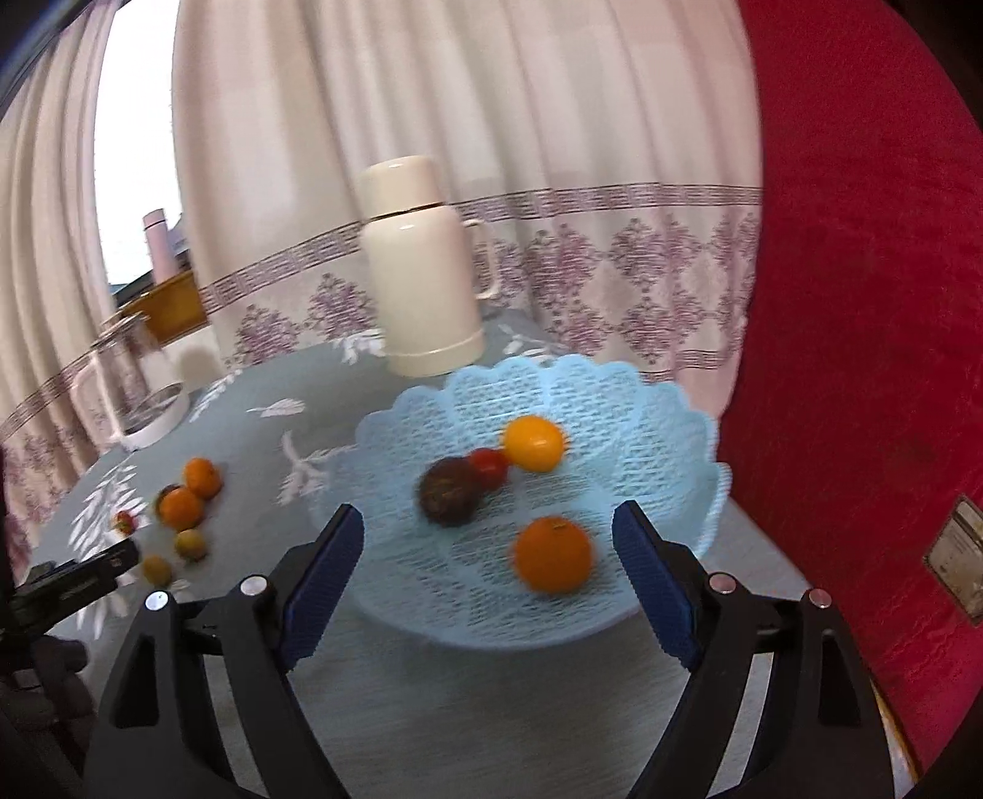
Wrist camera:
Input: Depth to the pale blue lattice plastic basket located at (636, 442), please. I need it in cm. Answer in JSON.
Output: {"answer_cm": 22.6}
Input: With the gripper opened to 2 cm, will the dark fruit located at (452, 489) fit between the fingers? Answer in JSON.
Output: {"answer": false}
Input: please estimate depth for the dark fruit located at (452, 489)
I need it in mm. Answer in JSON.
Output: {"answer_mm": 213}
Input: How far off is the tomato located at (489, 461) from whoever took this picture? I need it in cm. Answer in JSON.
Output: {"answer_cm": 23.6}
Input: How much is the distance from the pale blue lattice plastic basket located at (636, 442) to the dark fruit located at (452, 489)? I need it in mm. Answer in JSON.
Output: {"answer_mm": 118}
